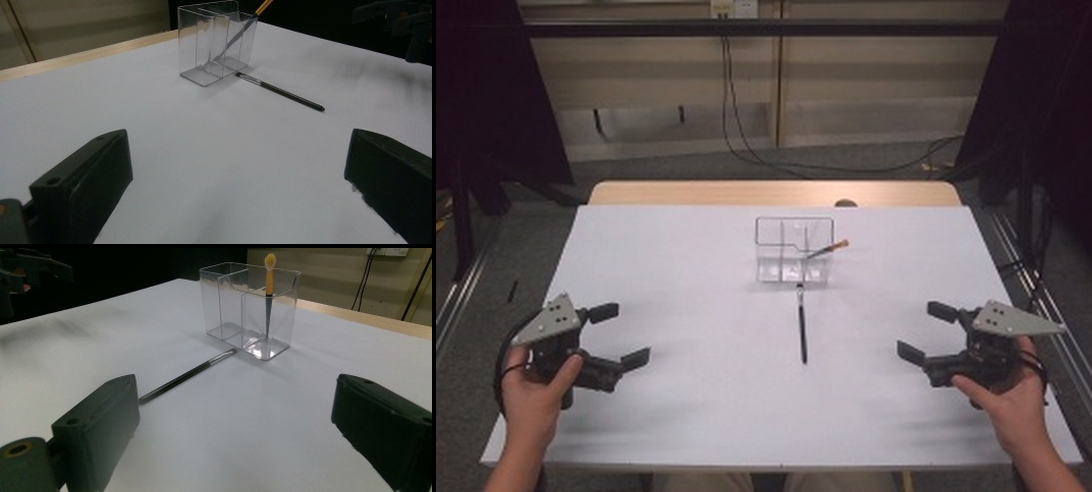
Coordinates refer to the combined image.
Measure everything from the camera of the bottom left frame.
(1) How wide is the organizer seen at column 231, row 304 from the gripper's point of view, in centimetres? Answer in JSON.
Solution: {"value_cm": 13.3}
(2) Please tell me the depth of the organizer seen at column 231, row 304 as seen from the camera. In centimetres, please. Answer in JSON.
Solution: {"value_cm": 28.6}
